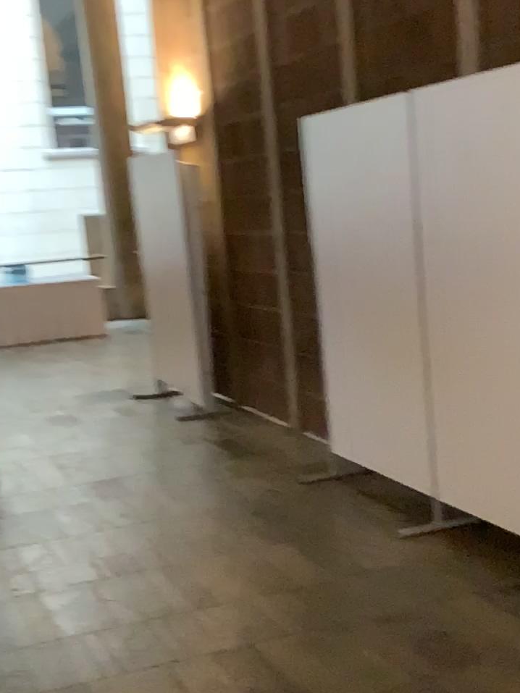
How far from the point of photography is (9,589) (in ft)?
15.9

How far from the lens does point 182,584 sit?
15.5 feet

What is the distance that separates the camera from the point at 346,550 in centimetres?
495

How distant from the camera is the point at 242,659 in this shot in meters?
3.88

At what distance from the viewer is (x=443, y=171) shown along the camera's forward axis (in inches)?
185

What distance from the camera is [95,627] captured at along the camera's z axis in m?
4.32

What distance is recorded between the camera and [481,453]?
186 inches

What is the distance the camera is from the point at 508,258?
14.2ft
